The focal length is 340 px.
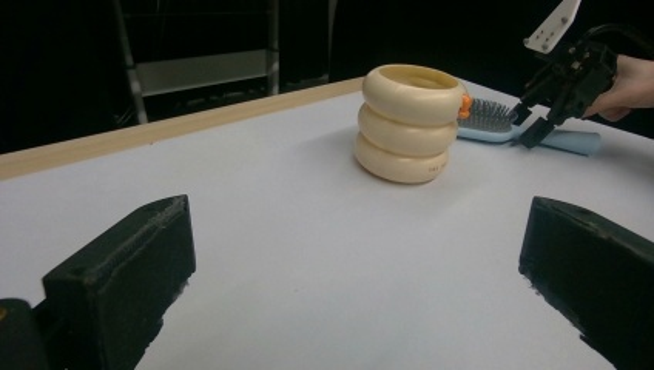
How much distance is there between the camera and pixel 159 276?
0.235 feet

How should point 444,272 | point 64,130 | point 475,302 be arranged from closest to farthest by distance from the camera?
1. point 475,302
2. point 444,272
3. point 64,130

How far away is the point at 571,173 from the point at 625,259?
0.422 meters

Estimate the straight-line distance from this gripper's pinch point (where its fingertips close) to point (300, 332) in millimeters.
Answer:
123

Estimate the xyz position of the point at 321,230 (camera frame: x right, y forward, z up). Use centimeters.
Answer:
(-0.5, 27.9, -3.8)

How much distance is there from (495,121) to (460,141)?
57mm

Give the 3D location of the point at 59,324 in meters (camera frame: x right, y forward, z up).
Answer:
(-0.043, 0.053, -0.022)

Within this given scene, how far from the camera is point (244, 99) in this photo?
2141 mm

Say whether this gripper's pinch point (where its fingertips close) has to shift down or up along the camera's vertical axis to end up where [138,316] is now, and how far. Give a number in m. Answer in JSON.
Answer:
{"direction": "down", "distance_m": 0.018}

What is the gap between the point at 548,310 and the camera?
0.767ft

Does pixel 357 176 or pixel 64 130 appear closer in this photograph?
pixel 357 176

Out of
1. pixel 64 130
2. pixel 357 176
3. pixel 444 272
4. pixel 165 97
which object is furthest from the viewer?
pixel 165 97

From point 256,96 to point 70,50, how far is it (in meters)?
1.161

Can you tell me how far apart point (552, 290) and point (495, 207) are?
27.7cm

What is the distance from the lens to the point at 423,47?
1280mm

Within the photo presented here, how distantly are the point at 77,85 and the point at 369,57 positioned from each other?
1196mm

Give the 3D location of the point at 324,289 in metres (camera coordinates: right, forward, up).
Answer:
(-0.002, 0.230, -0.071)

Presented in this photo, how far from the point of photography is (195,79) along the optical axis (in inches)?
64.22

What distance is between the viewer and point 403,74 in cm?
36.0

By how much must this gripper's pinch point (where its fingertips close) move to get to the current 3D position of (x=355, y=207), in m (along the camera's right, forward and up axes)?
(0.016, 0.196, -0.013)

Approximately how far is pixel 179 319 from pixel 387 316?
0.424 feet

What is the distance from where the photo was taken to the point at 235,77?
1.773 metres

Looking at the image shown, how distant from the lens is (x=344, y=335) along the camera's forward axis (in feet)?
0.667

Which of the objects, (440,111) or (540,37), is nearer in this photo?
(440,111)

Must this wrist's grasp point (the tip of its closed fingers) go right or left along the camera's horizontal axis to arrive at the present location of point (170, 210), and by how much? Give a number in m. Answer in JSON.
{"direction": "left", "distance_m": 0.046}

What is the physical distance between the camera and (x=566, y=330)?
0.222 metres

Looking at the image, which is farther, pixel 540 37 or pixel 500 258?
pixel 540 37
